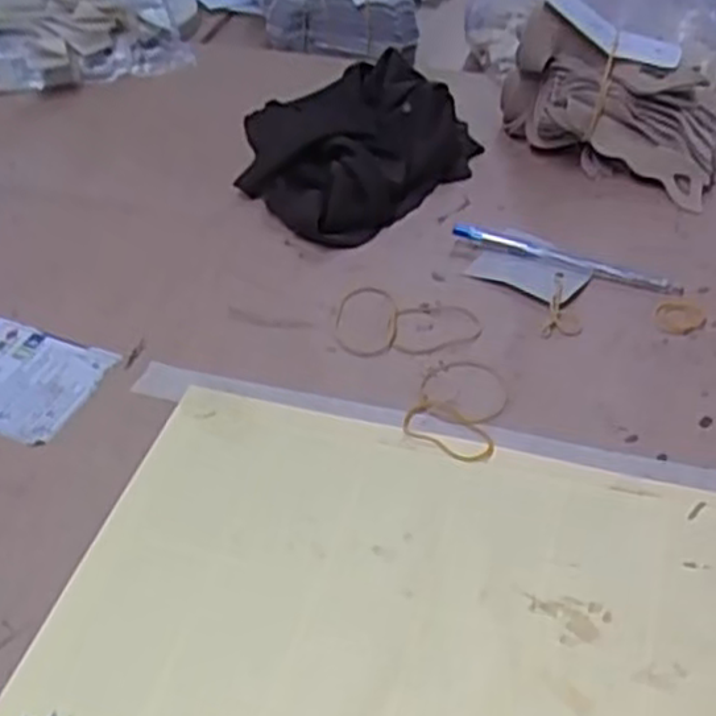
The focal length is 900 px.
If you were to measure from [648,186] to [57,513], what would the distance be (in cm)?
41.8

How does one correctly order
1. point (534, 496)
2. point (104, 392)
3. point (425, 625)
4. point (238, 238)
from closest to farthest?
point (425, 625), point (534, 496), point (104, 392), point (238, 238)

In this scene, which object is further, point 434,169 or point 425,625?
point 434,169

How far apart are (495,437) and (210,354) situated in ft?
0.545

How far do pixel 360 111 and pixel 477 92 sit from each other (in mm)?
116

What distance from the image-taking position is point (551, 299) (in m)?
0.516

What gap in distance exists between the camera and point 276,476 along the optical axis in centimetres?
44.0

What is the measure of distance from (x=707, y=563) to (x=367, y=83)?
41.0 cm

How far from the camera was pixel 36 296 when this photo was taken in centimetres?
54.9

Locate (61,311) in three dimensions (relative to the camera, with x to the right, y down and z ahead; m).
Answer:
(-0.175, -0.027, 0.538)

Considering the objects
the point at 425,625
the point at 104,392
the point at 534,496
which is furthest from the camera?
the point at 104,392

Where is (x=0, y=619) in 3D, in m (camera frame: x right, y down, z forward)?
(-0.157, 0.115, 0.392)

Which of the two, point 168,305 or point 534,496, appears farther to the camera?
point 168,305

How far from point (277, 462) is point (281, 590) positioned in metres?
0.074

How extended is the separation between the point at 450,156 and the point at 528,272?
0.427 feet

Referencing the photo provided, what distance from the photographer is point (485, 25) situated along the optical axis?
30.88 inches

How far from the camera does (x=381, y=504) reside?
423 millimetres

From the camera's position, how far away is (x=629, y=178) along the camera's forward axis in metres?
0.601

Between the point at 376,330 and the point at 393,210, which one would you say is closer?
the point at 376,330

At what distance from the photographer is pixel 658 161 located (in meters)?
0.587

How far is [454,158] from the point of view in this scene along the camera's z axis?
2.045ft

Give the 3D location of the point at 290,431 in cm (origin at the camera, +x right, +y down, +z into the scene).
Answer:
(-3.5, 3.8, 46.4)

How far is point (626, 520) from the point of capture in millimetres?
412
